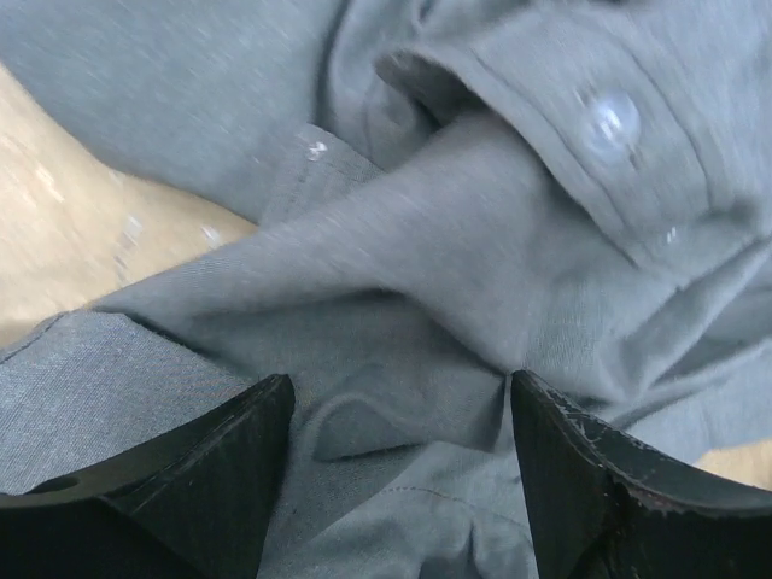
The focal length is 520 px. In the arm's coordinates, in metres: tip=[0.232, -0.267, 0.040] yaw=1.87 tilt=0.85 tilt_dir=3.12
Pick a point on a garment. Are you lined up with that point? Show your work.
Garment: pixel (686, 292)
Spot straight below the gripper: (399, 380)
Error right in the picture ≈ 0.108 m
Error up in the picture ≈ 0.025 m
Picture right, in the arm's axes = (cos(yaw), sin(yaw)) = (cos(1.87), sin(1.87)) = (-0.295, 0.956)
Picture up, in the arm's axes = (-sin(yaw), cos(yaw)) = (-0.956, -0.295)
Move = error right × picture right + error up × picture up = 0.108 × (-0.295, 0.956) + 0.025 × (-0.956, -0.295) = (-0.056, 0.096) m
New position = tip + move = (0.232, -0.267) + (-0.056, 0.096) = (0.176, -0.171) m
Length of the move = √((-0.056)² + 0.096²) = 0.111 m
Lined up (within 0.02 m)? 0.111 ≥ 0.02, so no
